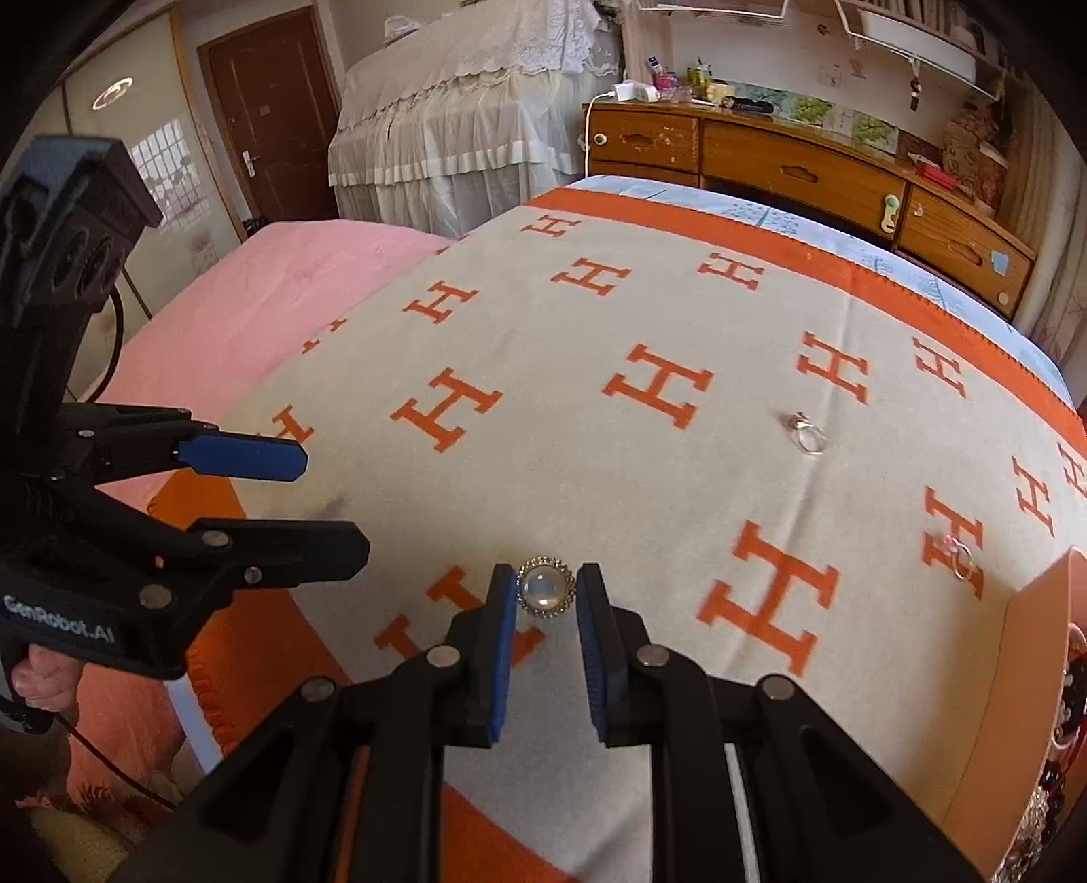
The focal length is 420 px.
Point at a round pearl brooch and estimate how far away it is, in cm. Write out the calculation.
Position in the image: (545, 588)
Opposite edges: (547, 557), (547, 618)
Size in the image = 618 - 557 = 61 px
Physical size ≈ 2.0 cm
Distance = focal length * physical size / size in the image = 420 * 2.0 / 61 = 13.8 cm
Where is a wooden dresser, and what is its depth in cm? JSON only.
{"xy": [816, 170], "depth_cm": 57.7}
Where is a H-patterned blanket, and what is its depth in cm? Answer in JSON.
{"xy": [612, 476], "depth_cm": 16.9}
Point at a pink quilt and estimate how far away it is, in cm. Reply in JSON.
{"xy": [272, 306], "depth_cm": 66.4}
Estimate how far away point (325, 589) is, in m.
0.154
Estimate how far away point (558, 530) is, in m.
0.158
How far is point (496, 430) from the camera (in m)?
0.193
